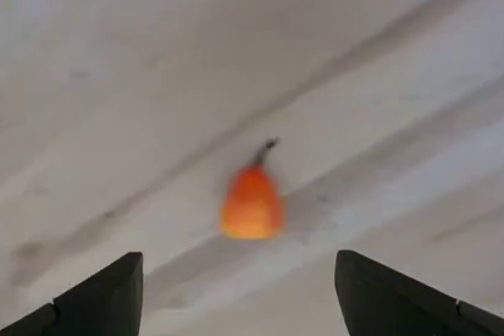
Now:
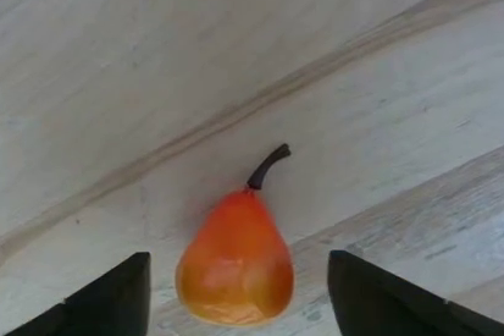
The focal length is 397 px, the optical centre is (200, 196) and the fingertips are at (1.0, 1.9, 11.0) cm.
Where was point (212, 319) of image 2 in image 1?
[239, 236]
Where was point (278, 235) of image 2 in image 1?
[274, 189]
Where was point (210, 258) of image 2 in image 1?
[236, 204]
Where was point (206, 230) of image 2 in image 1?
[234, 189]
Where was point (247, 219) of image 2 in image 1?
[255, 179]
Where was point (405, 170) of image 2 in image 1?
[347, 145]
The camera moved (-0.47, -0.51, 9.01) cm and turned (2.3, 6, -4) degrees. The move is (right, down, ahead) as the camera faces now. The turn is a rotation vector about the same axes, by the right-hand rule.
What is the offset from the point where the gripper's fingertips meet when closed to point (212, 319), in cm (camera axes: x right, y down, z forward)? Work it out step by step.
Match in image 1: (239, 236)
Lens distortion: small
Corrected for the turn = (239, 236) rotated by (-2.3, -6, 4) degrees = (194, 253)
Disparity in y = 253 - 319 = -66 px
Pixels from centre = 253 - 196 = 57 px
Depth = (focal length * move down - pixels from centre * move ahead) / disparity = (397 * (-0.51) - 57 * 9.01) / (-66) = (-202.47 - 513.57) / (-66) = -716.04 / (-66) = 10.8 cm
Right of the camera = (x - centre x) * depth / focal length = (212 - 200) * 10.8 / 397 = 0.3 cm
Down from the camera = (y - centre y) * depth / focal length = (319 - 196) * 10.8 / 397 = 3.3 cm
Offset = (right, down, depth) - fingertips = (0.3, 3.3, 10.8) - (1.0, 1.9, 11.0) = (-0.7, 1.4, -0.2) cm
Between the fingers? maybe
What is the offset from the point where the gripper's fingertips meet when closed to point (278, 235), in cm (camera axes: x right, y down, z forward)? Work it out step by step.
Match in image 1: (274, 189)
Lens distortion: small
Corrected for the turn = (274, 189) rotated by (-2.3, -6, 4) degrees = (231, 209)
Disparity in x = 231 - 278 = -47 px
Pixels from centre = 231 - 200 = 31 px
Depth = (focal length * move right - pixels from centre * move ahead) / disparity = (397 * (-0.47) - 31 * 9.01) / (-47) = (-186.59 - 279.31) / (-47) = -465.9 / (-47) = 9.9 cm
Right of the camera = (x - centre x) * depth / focal length = (278 - 200) * 9.9 / 397 = 1.9 cm
Down from the camera = (y - centre y) * depth / focal length = (235 - 196) * 9.9 / 397 = 1.0 cm
Offset = (right, down, depth) - fingertips = (1.9, 1.0, 9.9) - (1.0, 1.9, 11.0) = (0.9, -0.9, -1.1) cm
Between the fingers? maybe
